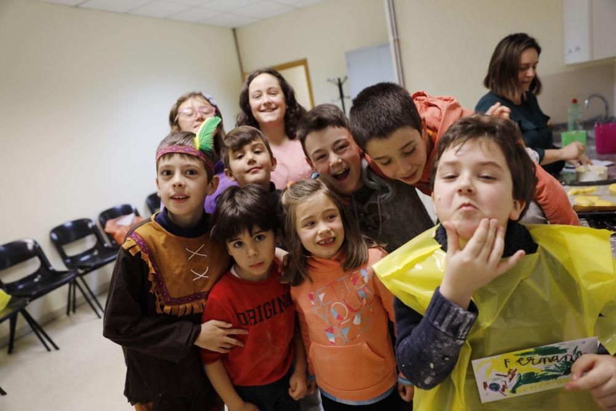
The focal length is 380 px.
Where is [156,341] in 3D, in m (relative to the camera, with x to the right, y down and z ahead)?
(-0.47, 0.42, 1.19)

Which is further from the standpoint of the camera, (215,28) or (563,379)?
(215,28)

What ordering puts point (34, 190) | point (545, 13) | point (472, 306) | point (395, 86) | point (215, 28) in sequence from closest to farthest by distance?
point (472, 306)
point (395, 86)
point (545, 13)
point (34, 190)
point (215, 28)

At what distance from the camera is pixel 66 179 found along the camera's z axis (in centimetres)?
408

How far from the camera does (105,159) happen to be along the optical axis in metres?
4.48

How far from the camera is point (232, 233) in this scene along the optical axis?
1224mm

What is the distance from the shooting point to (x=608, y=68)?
311cm

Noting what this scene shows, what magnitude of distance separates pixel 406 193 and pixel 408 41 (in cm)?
237

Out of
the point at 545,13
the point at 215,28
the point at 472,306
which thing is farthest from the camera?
the point at 215,28

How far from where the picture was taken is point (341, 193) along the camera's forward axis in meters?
1.35

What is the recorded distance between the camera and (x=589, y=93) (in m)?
3.21

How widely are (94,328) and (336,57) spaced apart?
15.4 ft

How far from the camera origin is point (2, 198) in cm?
360

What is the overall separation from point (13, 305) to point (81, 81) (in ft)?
8.20

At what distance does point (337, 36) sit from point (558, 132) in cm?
347

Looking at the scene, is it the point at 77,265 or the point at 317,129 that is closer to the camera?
the point at 317,129

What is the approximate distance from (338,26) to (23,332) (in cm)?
534

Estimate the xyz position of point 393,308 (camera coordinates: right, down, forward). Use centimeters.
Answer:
(20, 24, 88)

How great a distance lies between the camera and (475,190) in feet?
2.42

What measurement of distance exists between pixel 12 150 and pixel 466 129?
4311 mm

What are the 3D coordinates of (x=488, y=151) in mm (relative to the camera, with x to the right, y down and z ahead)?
(366, -110, 771)

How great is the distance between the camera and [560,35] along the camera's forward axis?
3170mm

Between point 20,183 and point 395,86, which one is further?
point 20,183
